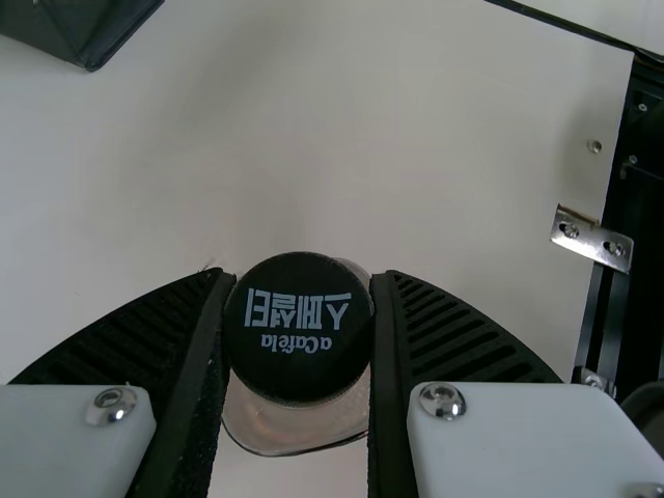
Find which of the spot at pixel <71, 368> and the spot at pixel <49, 28> lies farther from the camera.
=> the spot at pixel <49, 28>
Please report the distance between the lens and the spot at pixel <364, 324>. Write numbers in words.
=> one hundred three millimetres
Under 430 millimetres from the camera, the spot at pixel <386, 227>?
=> yes
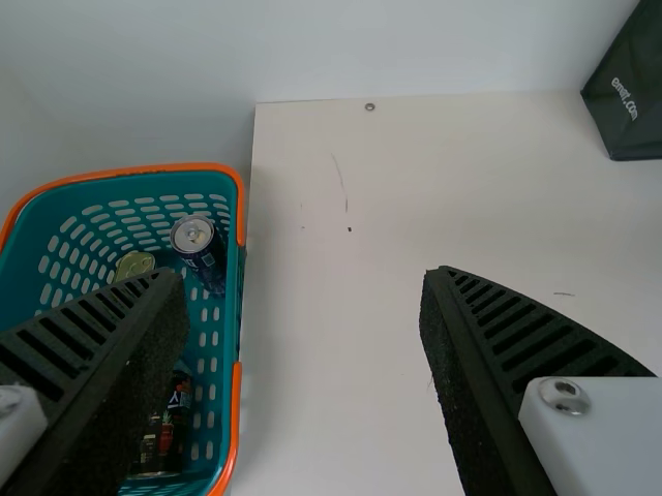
Find which of the spot at pixel <507, 92> and the spot at pixel <296, 217> lies farther from the camera.
=> the spot at pixel <507, 92>
Please report the distance between the lens and the spot at pixel <16, 127>. Write numbers in words.
=> five hundred forty-seven millimetres
Under 300 millimetres from the camera, the spot at pixel <401, 67>?
=> no
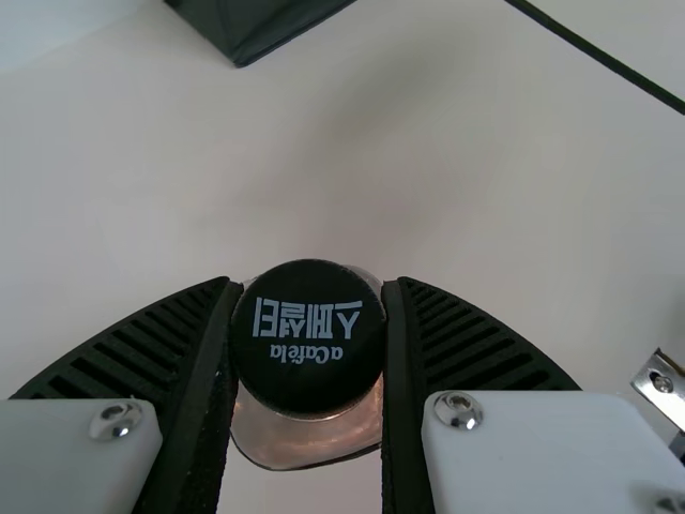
Find which of the spot at pixel <568, 160> and the spot at pixel <274, 425> lies farther from the camera.
=> the spot at pixel <568, 160>
Please report the distance between the lens and the spot at pixel <143, 123>. Write numbers in words.
=> three hundred seventy-three millimetres
Under 200 millimetres from the camera, the spot at pixel <401, 368>?
=> yes
